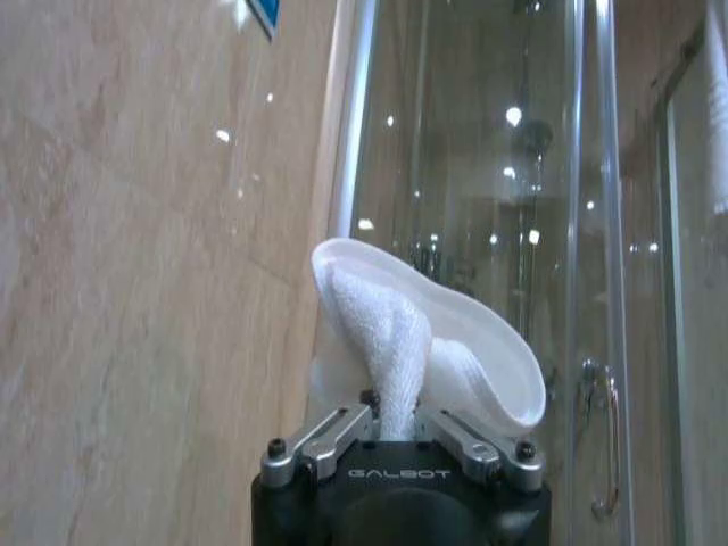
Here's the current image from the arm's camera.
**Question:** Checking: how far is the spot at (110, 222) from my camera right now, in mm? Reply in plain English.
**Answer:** Seen from the camera, the spot at (110, 222) lies at a depth of 261 millimeters.

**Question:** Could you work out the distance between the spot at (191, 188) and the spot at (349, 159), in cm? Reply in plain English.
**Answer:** The actual distance between the spot at (191, 188) and the spot at (349, 159) is close to 36.4 centimeters.

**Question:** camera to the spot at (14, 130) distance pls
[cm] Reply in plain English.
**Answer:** The camera is separated from the spot at (14, 130) by 20.6 centimeters.

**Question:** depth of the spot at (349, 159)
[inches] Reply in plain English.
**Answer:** The spot at (349, 159) lies at roughly 26.0 inches from the camera.

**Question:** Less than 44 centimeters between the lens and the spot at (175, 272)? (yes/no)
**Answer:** Yes

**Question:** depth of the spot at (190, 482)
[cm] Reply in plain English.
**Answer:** The range from the camera to the spot at (190, 482) is 35.2 centimeters.

